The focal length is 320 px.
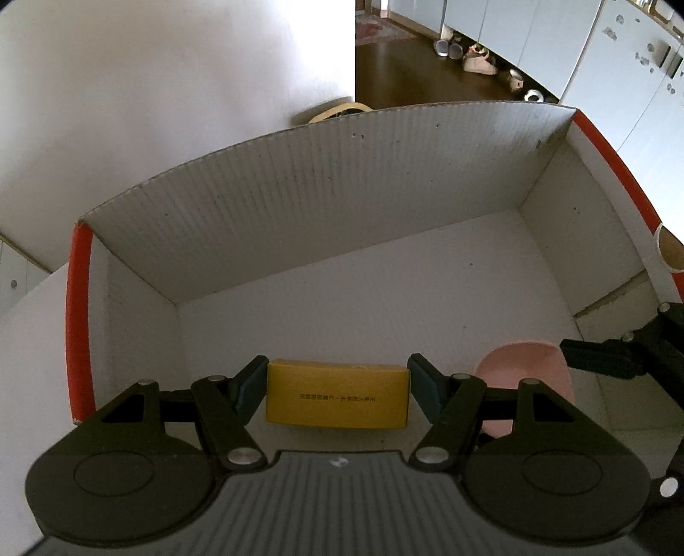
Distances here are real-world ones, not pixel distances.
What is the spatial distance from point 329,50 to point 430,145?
897 millimetres

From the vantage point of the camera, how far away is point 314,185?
5.68 inches

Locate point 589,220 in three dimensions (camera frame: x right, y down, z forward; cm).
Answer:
(15.6, -4.0, 15.2)

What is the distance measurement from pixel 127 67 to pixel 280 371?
825mm

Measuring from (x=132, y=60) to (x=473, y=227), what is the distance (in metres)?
0.82

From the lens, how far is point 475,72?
5.049 feet

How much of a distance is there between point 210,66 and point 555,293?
877 mm

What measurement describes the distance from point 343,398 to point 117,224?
0.13 m

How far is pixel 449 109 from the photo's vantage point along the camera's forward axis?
0.12 meters

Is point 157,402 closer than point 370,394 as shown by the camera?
Yes

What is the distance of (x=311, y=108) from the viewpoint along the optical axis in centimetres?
94.5

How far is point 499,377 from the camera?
158 mm

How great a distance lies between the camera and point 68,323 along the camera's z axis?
0.09 metres

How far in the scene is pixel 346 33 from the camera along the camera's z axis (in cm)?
73.6

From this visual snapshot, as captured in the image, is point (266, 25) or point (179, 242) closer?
point (179, 242)

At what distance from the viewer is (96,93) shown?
50.6cm

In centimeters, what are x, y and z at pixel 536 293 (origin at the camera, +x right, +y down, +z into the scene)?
(14.0, 0.6, 19.8)

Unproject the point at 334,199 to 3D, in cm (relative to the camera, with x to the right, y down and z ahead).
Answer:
(-0.2, -4.3, 15.8)

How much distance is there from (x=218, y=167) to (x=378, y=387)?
0.11 m

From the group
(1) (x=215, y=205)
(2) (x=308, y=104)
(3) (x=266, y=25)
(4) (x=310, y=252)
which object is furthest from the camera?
(2) (x=308, y=104)

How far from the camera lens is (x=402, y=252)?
210 millimetres

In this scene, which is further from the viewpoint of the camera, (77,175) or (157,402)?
(77,175)

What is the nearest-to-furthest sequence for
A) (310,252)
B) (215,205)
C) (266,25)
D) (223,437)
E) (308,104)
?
(223,437) < (215,205) < (310,252) < (266,25) < (308,104)
